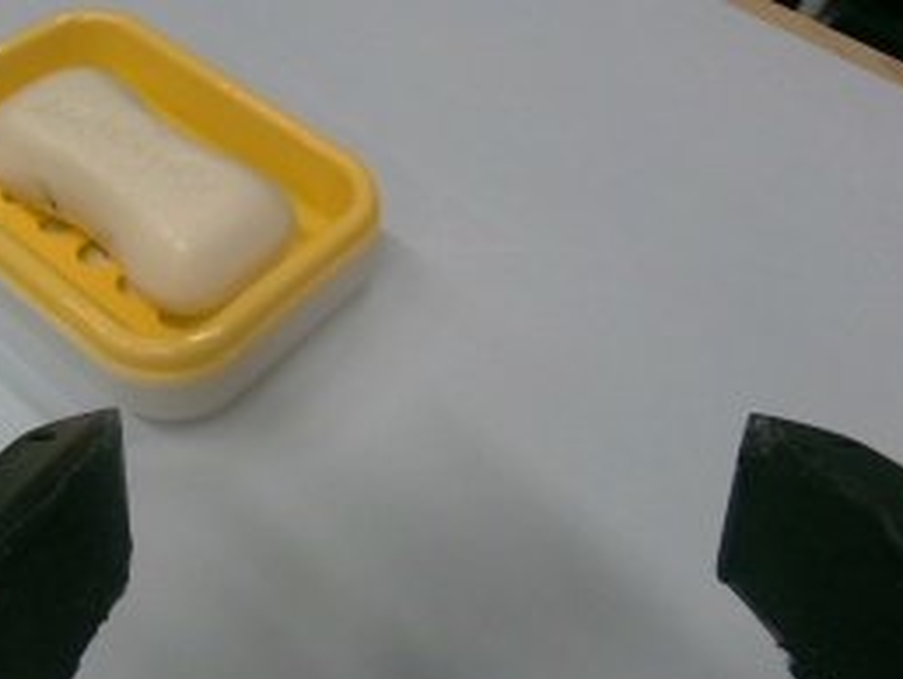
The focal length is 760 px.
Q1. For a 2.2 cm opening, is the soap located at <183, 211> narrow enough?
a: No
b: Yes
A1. a

